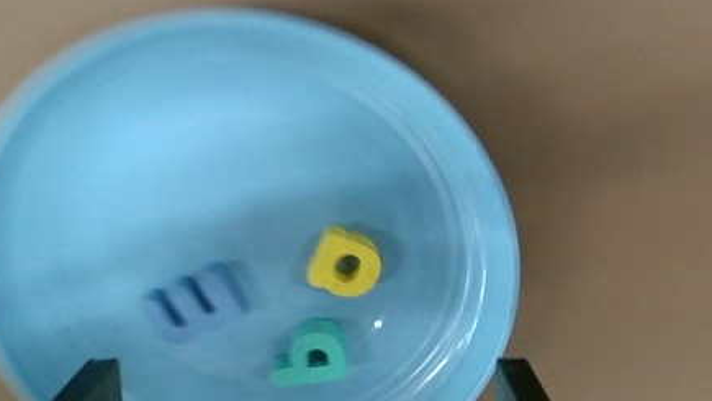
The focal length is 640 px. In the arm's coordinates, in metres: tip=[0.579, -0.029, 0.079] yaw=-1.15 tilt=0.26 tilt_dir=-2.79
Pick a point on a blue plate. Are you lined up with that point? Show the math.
Blue plate: at (18, 159)
Spot straight below the gripper: (325, 233)
Error right in the image ≈ -0.104 m
Error up in the image ≈ 0.034 m
Image right, in the arm's axes = (cos(yaw), sin(yaw)) = (cos(-1.15), sin(-1.15)) = (0.408, -0.913)
Image up, in the arm's axes = (-sin(yaw), cos(yaw)) = (0.913, 0.408)
Move = error right · image right + error up · image up = -0.104 · (0.408, -0.913) + 0.034 · (0.913, 0.408) = (-0.011, 0.109) m
Target = tip + move = (0.579, -0.029) + (-0.011, 0.109) = (0.568, 0.080) m
Distance to move = √((-0.011)² + 0.109²) = 0.110 m
Lined up (within 0.02 m)? 0.110 ≥ 0.02, so no
